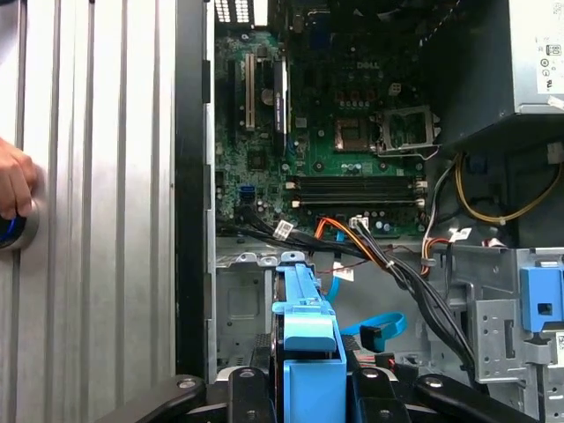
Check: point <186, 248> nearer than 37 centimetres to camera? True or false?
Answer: True.
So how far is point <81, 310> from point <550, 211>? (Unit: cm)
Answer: 51.8 centimetres.
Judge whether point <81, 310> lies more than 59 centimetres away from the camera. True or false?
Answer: False.
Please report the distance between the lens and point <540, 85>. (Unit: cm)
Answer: 27.2 centimetres.
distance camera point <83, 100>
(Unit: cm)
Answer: 41.6 centimetres.
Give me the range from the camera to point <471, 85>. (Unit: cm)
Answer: 32.5 centimetres.
